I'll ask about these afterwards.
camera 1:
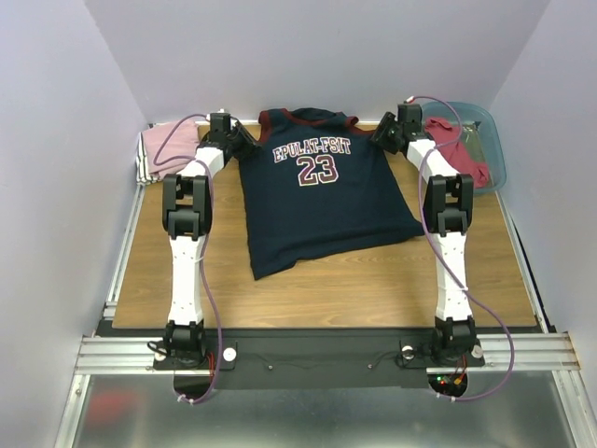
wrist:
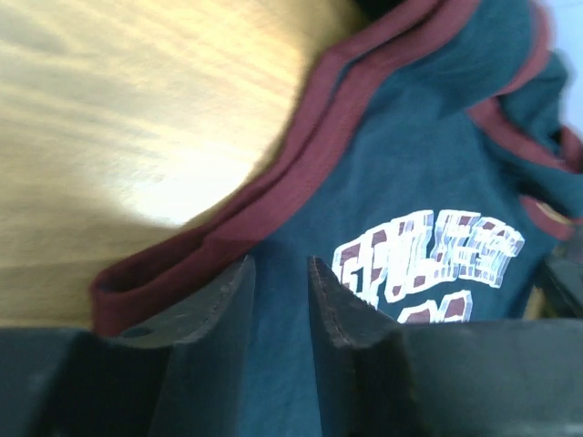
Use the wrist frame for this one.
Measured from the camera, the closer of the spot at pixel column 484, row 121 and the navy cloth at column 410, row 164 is the navy cloth at column 410, row 164.
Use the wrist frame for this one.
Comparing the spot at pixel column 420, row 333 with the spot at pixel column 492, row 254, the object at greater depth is the spot at pixel column 492, row 254.
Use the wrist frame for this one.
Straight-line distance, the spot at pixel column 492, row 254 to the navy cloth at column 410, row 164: 153 millimetres.
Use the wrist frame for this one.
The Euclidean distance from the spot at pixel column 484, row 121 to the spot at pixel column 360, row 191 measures 132 millimetres.
